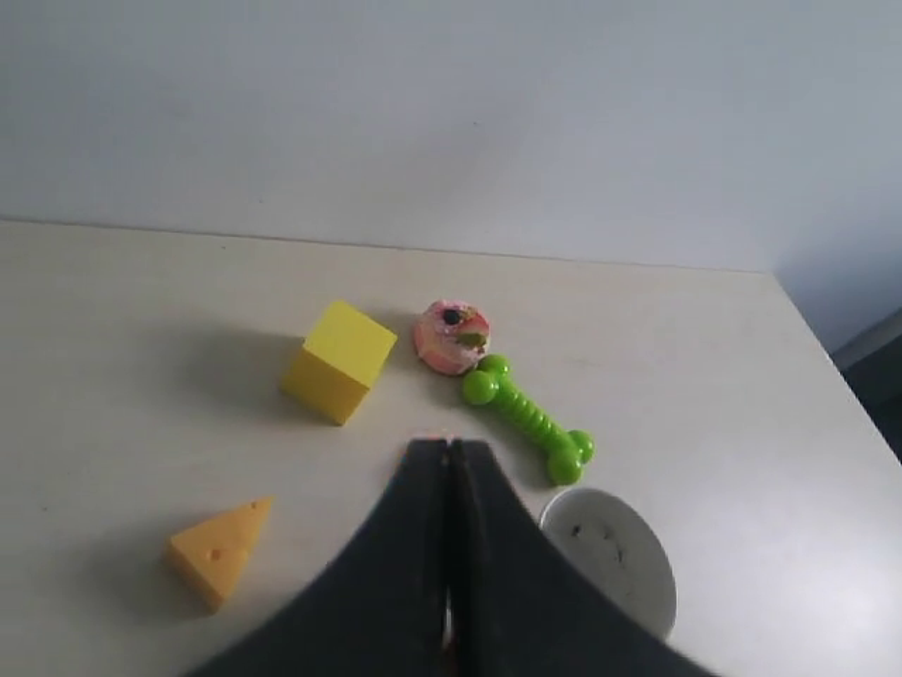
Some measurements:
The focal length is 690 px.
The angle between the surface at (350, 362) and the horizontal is 1 degree.
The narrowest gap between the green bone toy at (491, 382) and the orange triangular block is 21.2 centimeters.
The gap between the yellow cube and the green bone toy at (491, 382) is 9.0 centimeters.
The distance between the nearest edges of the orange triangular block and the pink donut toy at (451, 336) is 20.7 centimeters.
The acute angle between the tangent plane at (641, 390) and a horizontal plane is 0 degrees.
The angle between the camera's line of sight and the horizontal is 45 degrees.
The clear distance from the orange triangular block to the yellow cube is 9.8 centimeters.
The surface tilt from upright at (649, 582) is 26 degrees.
